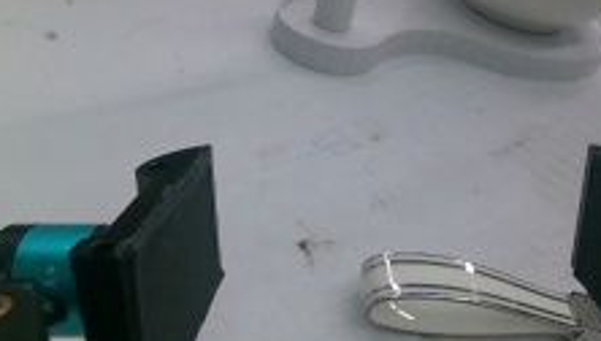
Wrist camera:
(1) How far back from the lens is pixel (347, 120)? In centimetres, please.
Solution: 26.5 cm
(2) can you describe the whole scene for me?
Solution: a gripper with dark jaws, one with a teal part behind it, is held over a white surface with a few smudges on it. between the jaws, near the bottom, there's a cream-coloured looped item with shiny silver edging. at the top there's a pale grey curved base with a post on it and part of a rounded white thing.
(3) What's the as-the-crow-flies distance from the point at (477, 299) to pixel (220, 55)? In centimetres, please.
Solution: 16.9 cm
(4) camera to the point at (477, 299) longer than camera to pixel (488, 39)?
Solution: no
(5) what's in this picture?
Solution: a robot-style gripper over a smudged white surface, with a cream and silver looped item in front and a pale grey curved stand behind.
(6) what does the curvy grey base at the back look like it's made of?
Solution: it looks like plastic, maybe 3d printed.
